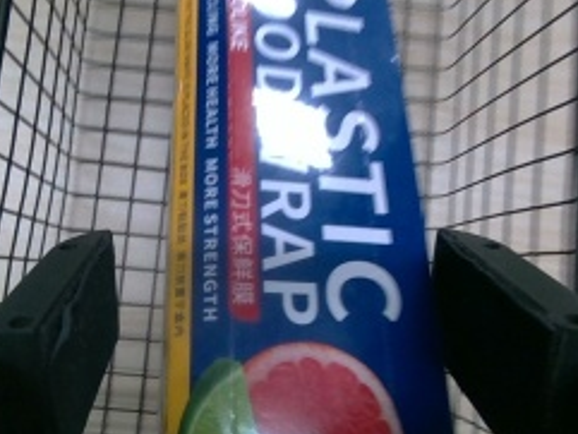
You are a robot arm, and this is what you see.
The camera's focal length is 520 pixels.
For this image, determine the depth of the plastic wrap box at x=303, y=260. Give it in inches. 3.7
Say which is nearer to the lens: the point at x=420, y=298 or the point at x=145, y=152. point at x=420, y=298
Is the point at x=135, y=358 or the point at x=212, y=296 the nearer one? point at x=212, y=296
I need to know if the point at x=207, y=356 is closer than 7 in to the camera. Yes
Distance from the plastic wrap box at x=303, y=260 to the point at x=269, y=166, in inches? 0.8
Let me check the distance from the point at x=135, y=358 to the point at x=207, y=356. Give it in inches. 4.6
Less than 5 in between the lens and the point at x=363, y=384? Yes
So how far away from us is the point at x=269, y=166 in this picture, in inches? 3.9
